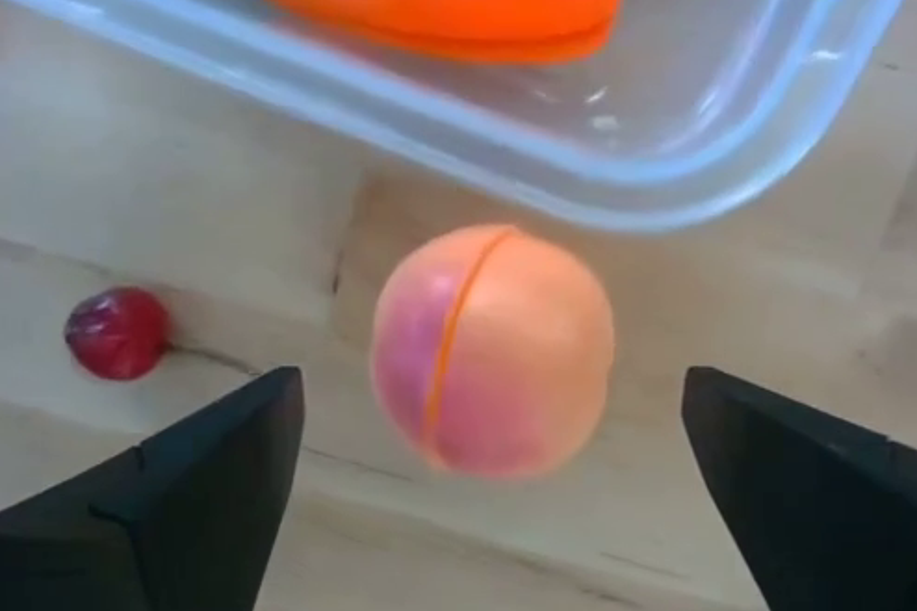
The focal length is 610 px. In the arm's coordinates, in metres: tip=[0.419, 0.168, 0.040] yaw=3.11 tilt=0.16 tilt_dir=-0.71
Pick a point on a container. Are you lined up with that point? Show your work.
Container: at (632, 140)
Spot straight below the gripper: (512, 388)
Error right in the picture ≈ 0.025 m
Error up in the picture ≈ 0.044 m
Picture right, in the arm's axes = (cos(yaw), sin(yaw)) = (cos(3.11), sin(3.11)) = (-1.000, 0.032)
Picture up, in the arm's axes = (-sin(yaw), cos(yaw)) = (-0.032, -1.000)
Move = error right × picture right + error up × picture up = 0.025 × (-1.000, 0.032) + 0.044 × (-0.032, -1.000) = (-0.026, -0.043) m
Target = tip + move = (0.419, 0.168) + (-0.026, -0.043) = (0.393, 0.125) m
Distance to move = √((-0.026)² + (-0.043)²) = 0.050 m
Lined up (within 0.02 m)? 0.050 ≥ 0.02, so no
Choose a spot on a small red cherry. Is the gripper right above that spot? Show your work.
Small red cherry: at (119, 325)
Spot straight below the gripper: (512, 388)
Error right in the picture ≈ -0.094 m
Error up in the picture ≈ 0.000 m
Picture right, in the arm's axes = (cos(yaw), sin(yaw)) = (cos(3.11), sin(3.11)) = (-1.000, 0.032)
Picture up, in the arm's axes = (-sin(yaw), cos(yaw)) = (-0.032, -1.000)
Move = error right × picture right + error up × picture up = -0.094 × (-1.000, 0.032) + 0.000 × (-0.032, -1.000) = (0.094, -0.003) m
Target = tip + move = (0.419, 0.168) + (0.094, -0.003) = (0.513, 0.165) m
Distance to move = √(0.094² + (-0.003)²) = 0.094 m
Lined up (within 0.02 m)? 0.094 ≥ 0.02, so no
